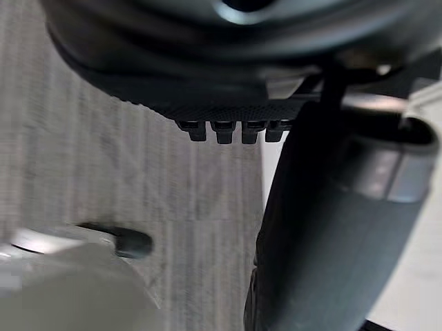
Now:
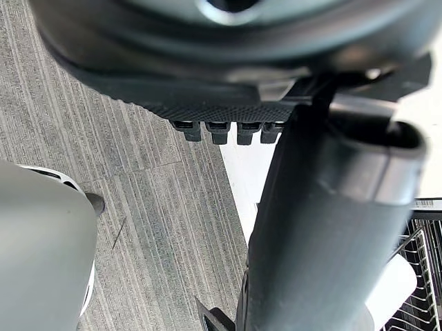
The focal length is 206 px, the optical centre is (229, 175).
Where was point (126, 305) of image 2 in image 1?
out of view
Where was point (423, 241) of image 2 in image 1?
out of view
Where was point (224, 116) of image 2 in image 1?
on the gripper
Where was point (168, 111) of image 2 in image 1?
on the gripper
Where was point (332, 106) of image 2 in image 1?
moved
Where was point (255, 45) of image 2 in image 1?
moved
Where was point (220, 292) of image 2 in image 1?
out of view
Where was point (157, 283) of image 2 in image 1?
out of view
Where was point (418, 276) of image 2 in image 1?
out of view
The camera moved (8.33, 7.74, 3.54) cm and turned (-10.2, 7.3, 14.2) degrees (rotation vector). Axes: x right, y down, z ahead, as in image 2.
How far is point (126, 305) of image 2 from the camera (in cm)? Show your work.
Match in image 1: out of view, so can't triangulate
Depth ≈ 55.8 cm
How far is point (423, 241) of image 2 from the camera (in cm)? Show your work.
Match in image 1: out of view, so can't triangulate
Depth ≈ 33.6 cm
